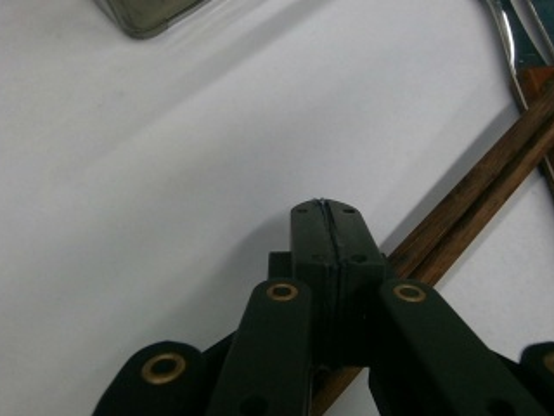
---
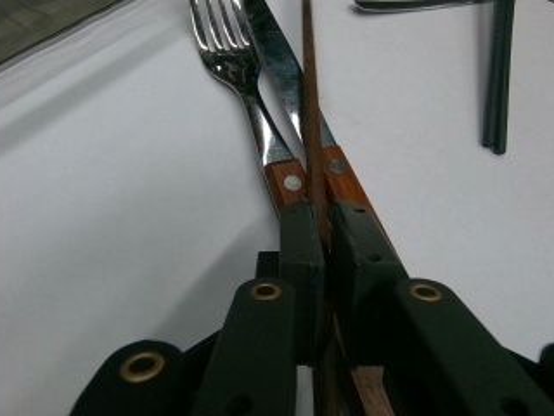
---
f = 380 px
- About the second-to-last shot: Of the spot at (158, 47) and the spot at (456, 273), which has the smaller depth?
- The spot at (456, 273)
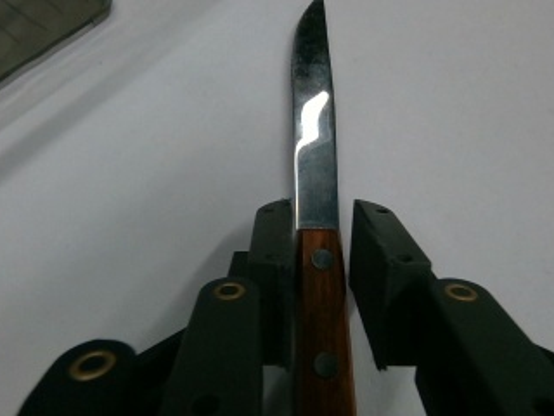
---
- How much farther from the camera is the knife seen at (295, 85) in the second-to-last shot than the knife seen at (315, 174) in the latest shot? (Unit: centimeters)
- 5 centimeters
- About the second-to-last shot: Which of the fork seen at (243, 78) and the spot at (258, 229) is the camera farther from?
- The fork seen at (243, 78)
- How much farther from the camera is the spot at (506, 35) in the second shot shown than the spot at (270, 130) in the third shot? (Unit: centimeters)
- 5 centimeters
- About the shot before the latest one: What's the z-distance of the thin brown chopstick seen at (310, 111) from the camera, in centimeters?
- About 14 centimeters
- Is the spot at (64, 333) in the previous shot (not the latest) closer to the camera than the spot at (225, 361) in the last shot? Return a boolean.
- False
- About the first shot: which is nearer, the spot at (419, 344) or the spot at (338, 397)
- The spot at (419, 344)
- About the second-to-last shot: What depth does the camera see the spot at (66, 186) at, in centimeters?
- About 13 centimeters
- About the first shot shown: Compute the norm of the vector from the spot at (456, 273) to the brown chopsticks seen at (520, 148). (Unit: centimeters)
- About 5 centimeters
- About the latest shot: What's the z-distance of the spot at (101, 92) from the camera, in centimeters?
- About 14 centimeters
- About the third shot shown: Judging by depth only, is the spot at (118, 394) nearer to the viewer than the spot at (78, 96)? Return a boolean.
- True
